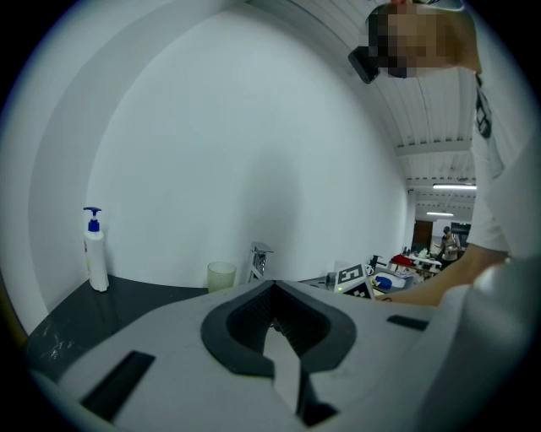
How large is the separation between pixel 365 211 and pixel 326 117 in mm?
712

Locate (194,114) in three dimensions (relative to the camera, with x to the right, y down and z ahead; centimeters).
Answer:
(-24.0, -32.2, 30.0)

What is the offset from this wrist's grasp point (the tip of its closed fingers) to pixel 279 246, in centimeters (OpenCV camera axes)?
(2.3, 6.6, 38.3)

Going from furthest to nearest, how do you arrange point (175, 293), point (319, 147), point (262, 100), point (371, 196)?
point (371, 196) → point (319, 147) → point (262, 100) → point (175, 293)

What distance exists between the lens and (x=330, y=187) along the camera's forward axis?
2.008 ft

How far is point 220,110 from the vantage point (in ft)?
1.096

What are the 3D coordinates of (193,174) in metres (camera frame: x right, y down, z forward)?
(-0.226, -0.124, 0.330)

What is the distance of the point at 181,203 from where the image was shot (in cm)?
32.2

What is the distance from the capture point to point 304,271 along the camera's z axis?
57.8cm

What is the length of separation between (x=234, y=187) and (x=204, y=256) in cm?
23.7

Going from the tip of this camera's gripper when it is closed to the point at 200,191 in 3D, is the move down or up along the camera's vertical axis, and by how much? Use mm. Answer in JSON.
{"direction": "up", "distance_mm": 129}

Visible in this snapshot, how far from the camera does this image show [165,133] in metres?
0.269

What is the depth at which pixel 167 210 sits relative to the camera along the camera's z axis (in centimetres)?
30.4

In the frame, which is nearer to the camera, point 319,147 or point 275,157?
point 275,157

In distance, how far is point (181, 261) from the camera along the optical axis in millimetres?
331

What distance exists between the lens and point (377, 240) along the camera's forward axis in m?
1.076

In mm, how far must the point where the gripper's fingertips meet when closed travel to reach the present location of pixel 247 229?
328

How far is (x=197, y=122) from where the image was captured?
31.0cm

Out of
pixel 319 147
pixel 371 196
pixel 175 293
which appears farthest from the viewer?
pixel 371 196

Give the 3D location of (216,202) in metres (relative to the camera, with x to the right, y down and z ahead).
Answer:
(-0.167, -0.044, 0.371)

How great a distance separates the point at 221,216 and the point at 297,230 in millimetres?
310

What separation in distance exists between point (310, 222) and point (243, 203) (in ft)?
1.041

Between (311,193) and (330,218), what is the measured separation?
0.195 metres

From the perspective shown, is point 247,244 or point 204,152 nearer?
point 204,152

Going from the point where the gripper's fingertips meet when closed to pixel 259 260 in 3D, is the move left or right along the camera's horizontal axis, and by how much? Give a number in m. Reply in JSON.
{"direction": "left", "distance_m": 0.043}

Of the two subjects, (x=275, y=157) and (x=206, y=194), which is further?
(x=275, y=157)

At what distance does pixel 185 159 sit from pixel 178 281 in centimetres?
37.8
